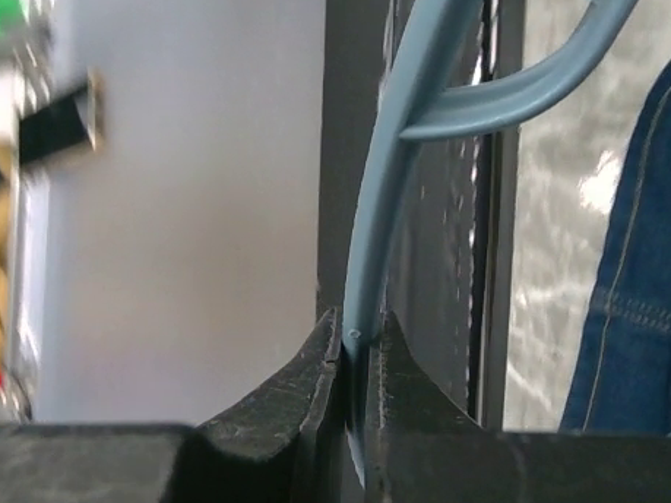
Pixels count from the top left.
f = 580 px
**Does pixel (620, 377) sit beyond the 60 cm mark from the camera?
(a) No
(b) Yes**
a

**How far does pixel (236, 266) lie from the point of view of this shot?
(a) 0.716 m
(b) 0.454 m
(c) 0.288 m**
b

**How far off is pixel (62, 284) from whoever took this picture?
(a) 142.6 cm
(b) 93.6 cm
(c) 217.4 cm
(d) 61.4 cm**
d

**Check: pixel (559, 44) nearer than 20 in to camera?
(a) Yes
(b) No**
a

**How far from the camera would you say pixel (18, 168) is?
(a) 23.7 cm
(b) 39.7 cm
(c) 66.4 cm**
c

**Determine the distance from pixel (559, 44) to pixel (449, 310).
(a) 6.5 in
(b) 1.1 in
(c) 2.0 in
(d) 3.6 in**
a

